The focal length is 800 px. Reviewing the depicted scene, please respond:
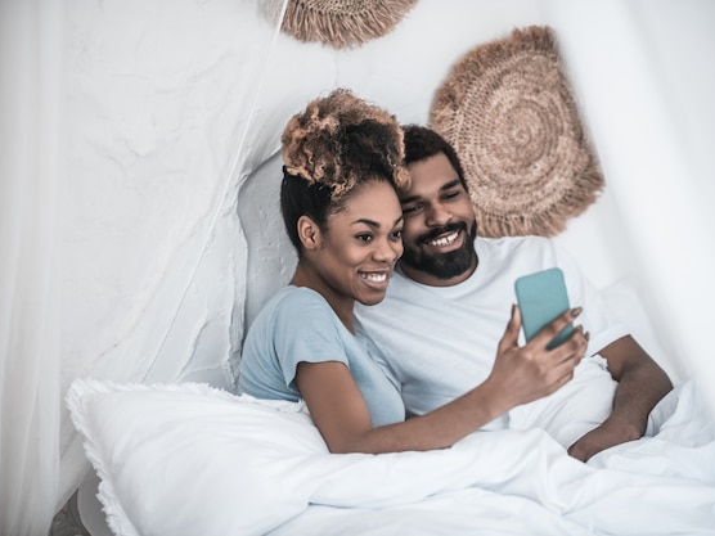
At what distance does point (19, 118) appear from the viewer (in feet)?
3.01

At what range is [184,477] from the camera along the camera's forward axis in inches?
39.5

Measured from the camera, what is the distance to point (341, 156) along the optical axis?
1281mm

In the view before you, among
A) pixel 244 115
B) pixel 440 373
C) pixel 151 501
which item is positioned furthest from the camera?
pixel 440 373

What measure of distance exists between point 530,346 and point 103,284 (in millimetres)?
583

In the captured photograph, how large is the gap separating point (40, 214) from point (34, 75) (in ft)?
0.53

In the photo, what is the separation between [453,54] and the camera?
1.89 metres

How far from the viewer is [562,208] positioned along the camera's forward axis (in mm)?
1954

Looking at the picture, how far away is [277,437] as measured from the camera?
3.54 ft

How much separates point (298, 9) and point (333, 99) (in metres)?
0.34

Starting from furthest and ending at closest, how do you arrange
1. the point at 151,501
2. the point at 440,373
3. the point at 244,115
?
the point at 440,373
the point at 244,115
the point at 151,501

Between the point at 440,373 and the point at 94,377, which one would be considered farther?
the point at 440,373

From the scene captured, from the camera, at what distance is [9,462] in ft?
3.45

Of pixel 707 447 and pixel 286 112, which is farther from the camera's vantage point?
pixel 286 112

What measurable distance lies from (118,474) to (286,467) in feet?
0.74

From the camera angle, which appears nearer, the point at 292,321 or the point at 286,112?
the point at 292,321

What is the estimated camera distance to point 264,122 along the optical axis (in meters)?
1.52

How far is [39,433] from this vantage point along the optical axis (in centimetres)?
105

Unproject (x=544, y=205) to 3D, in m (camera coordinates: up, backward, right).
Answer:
(0.16, -1.96, 0.46)

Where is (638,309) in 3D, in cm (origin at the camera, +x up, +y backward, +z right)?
(-9, -180, 64)

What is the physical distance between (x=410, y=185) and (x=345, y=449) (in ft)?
1.97

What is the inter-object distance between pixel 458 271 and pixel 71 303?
0.77 meters

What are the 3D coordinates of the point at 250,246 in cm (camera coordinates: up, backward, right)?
(4, -153, -21)
